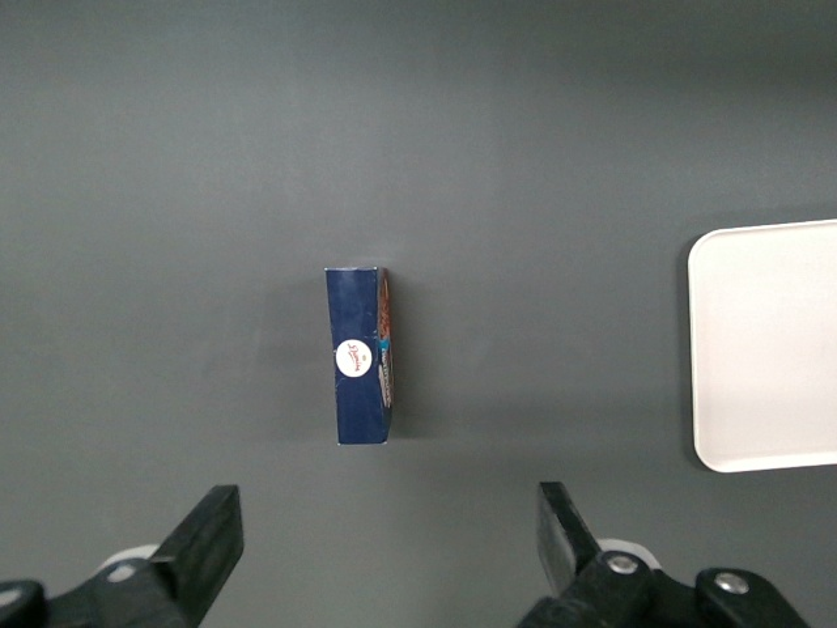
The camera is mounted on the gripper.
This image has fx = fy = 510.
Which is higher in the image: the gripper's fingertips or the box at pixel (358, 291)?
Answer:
The box at pixel (358, 291).
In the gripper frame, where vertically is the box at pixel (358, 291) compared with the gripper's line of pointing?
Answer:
Up 0.032 m.
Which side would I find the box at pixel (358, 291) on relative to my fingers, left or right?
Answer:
Left.
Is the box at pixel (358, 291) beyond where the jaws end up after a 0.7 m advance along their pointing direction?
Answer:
No.
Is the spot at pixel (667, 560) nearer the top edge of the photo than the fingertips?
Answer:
No.
